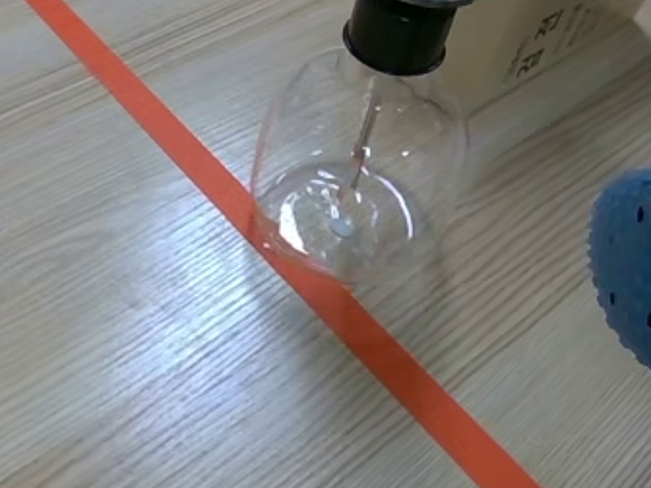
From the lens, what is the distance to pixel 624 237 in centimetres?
10.6

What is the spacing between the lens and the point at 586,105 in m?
0.47

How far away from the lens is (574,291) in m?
0.39

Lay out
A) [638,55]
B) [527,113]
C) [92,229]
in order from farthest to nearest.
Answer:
[638,55], [527,113], [92,229]

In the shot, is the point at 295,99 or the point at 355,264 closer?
the point at 295,99

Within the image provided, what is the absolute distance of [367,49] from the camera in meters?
0.29

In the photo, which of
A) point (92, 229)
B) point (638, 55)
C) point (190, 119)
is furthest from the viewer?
point (638, 55)

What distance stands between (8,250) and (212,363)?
0.11 metres

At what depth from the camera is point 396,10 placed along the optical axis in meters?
0.27

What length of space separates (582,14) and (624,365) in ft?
0.69

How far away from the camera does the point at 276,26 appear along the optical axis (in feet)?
1.54

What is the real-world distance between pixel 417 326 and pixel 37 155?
20.8 cm

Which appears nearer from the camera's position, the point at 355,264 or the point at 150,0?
the point at 355,264

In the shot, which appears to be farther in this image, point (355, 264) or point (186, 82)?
point (186, 82)

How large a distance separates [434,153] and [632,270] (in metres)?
0.23

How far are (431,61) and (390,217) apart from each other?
8.2 centimetres

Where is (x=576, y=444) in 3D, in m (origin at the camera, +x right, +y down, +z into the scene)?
(0.103, 0.083, 0.341)

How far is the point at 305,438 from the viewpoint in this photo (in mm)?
322

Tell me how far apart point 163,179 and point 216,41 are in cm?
11.4

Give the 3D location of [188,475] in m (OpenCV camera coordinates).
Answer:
(-0.054, 0.091, 0.304)

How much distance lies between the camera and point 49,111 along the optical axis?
40.0 cm

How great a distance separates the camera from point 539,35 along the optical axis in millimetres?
435

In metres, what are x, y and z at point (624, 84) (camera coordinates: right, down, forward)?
(0.183, -0.100, 0.487)
